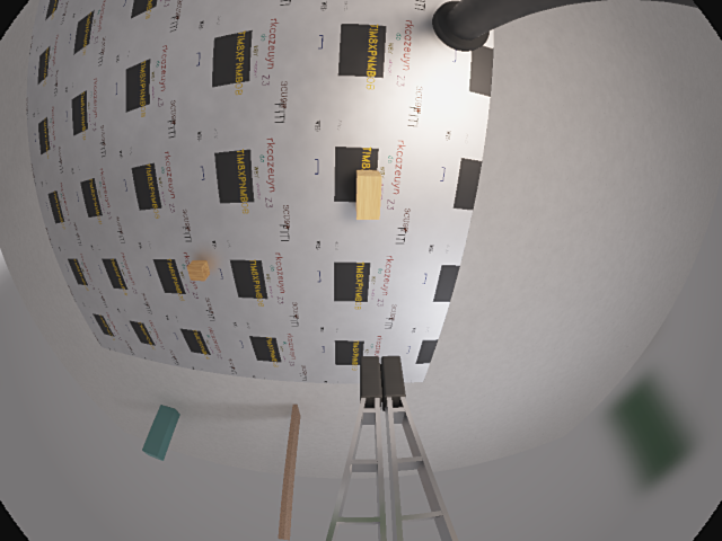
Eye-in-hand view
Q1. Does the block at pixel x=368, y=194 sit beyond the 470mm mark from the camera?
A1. no

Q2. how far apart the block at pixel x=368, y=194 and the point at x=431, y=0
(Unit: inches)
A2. 13.5in

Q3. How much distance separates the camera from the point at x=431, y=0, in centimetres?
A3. 24.6cm

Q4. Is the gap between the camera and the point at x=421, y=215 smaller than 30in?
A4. yes

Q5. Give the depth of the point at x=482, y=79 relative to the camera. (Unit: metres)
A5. 0.316m

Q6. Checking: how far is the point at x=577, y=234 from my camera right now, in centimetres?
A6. 126.9cm

